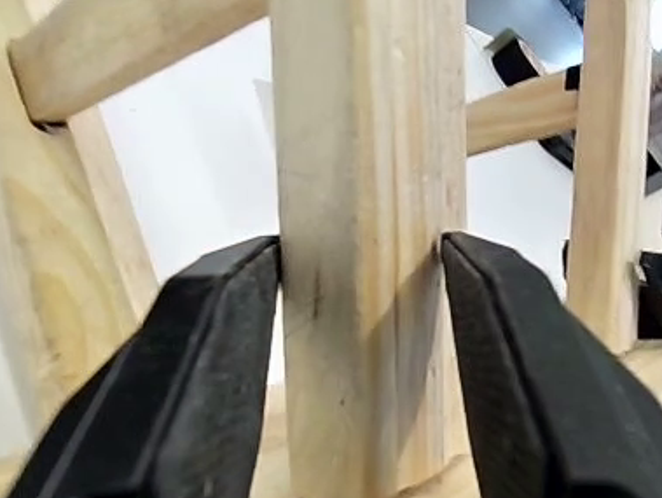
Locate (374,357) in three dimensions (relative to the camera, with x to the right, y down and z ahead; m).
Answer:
(0.008, 0.019, 0.095)

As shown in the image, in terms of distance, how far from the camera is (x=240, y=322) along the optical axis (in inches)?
3.27

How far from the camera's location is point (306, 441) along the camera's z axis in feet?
0.342

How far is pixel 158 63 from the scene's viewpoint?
158 mm

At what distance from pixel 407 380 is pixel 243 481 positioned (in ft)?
0.115

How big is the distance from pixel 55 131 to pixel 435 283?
0.152m

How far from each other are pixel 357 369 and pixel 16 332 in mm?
142

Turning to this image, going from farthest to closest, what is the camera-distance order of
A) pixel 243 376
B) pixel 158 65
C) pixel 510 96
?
pixel 510 96 → pixel 158 65 → pixel 243 376

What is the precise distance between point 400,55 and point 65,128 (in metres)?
0.145

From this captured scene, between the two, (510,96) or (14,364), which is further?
(510,96)

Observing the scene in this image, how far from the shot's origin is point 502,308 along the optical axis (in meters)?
0.070

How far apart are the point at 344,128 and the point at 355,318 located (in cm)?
3.4

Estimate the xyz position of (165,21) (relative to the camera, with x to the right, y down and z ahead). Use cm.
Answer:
(-4.4, -6.1, 14.8)

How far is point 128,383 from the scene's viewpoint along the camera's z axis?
0.067 meters

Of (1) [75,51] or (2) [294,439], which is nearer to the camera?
(2) [294,439]

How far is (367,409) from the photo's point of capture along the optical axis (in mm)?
96

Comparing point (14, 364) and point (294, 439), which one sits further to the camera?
point (14, 364)

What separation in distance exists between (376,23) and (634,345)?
221mm

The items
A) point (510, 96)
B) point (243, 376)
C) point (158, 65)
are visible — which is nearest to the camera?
point (243, 376)

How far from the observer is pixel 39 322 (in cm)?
16.8

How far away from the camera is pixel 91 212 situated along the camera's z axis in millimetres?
188

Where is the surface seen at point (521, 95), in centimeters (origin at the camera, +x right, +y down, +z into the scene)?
(9.4, -7.6, 25.1)

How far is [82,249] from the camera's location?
0.181 metres
